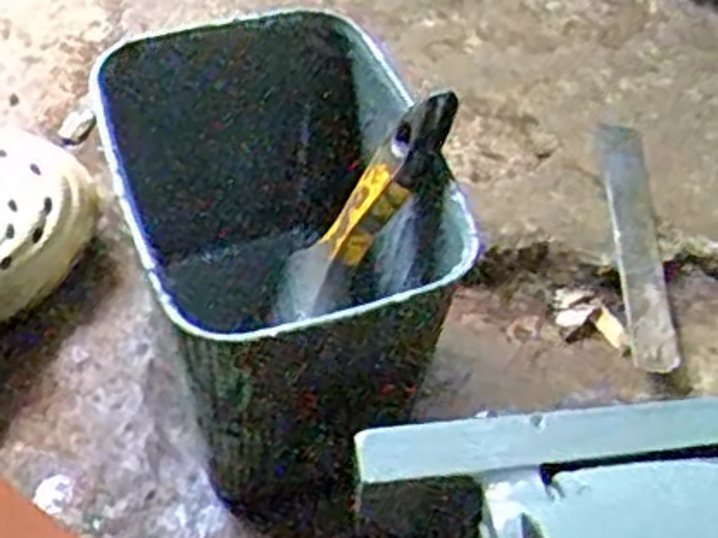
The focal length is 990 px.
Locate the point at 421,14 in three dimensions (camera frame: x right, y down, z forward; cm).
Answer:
(4.4, -17.9, 69.8)

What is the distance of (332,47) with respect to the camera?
438mm

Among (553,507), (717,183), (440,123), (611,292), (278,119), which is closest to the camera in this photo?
(553,507)

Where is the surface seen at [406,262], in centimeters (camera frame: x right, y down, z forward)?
(2.0, -0.3, 41.6)

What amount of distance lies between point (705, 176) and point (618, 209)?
69 millimetres

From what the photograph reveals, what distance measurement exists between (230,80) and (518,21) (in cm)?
31.9

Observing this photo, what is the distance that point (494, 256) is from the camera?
552mm

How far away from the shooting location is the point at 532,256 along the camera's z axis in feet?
1.795

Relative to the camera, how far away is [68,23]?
69.8 cm

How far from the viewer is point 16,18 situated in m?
0.705

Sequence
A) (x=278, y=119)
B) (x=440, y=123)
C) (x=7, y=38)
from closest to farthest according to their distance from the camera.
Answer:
(x=440, y=123), (x=278, y=119), (x=7, y=38)

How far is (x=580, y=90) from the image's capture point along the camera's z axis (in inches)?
24.89

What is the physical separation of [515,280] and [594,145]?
12.2 centimetres

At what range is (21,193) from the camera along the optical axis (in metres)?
0.520

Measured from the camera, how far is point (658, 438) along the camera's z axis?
0.337 m

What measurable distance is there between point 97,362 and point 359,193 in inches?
7.36

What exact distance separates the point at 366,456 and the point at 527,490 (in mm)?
54

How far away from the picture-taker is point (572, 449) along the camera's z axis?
0.333 metres

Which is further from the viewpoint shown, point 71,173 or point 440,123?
point 71,173

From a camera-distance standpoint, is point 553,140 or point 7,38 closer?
point 553,140

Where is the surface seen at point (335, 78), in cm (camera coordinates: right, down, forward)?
(-1.0, -8.4, 43.7)

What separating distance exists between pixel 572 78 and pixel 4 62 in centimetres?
38.1

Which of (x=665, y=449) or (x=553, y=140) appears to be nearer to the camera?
(x=665, y=449)
